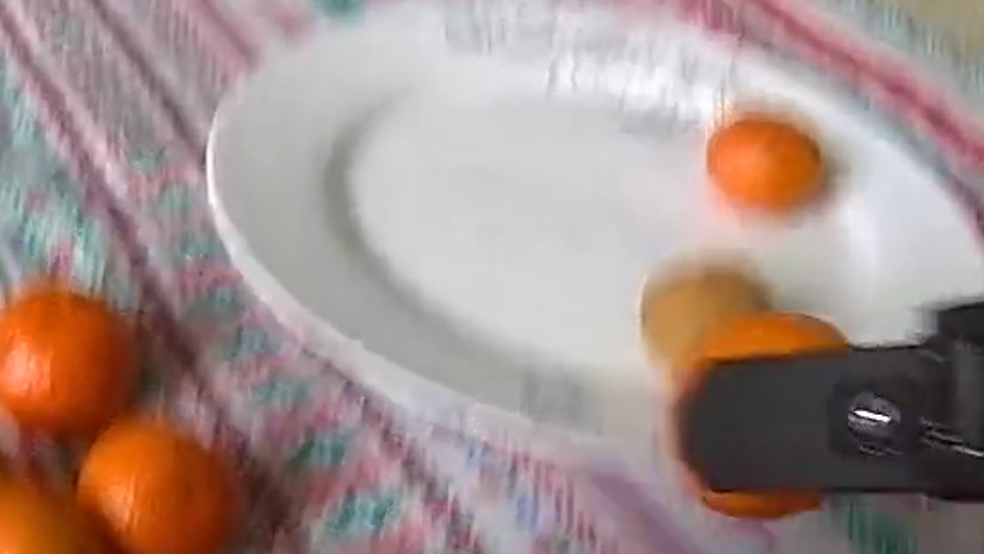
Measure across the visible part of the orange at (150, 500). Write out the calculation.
Real span ≈ 2.5 cm
Opposite edges: (104, 532), (218, 455)
Span in the image = √((218 − 104)² + (532 − 455)²) = 138 px
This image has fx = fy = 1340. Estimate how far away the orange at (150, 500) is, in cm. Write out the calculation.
Depth = focal length × real span / span in the image = 1340 × 2.5 / 138 = 24.3 cm
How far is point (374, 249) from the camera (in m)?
0.320
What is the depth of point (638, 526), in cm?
26.1
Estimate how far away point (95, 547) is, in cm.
21.9
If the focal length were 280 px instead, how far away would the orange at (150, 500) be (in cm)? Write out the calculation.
Depth = focal length × real span / span in the image = 280 × 2.5 / 138 = 5.1 cm
